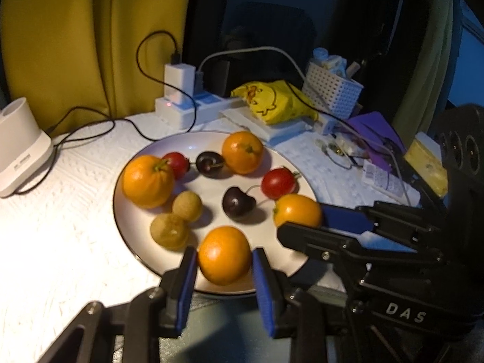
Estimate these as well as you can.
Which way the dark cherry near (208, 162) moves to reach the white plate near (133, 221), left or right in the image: left.
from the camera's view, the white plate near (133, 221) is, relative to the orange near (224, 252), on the left.
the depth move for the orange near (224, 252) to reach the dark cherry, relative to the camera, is farther
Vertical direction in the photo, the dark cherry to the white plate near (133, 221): down.
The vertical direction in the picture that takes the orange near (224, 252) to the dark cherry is up.
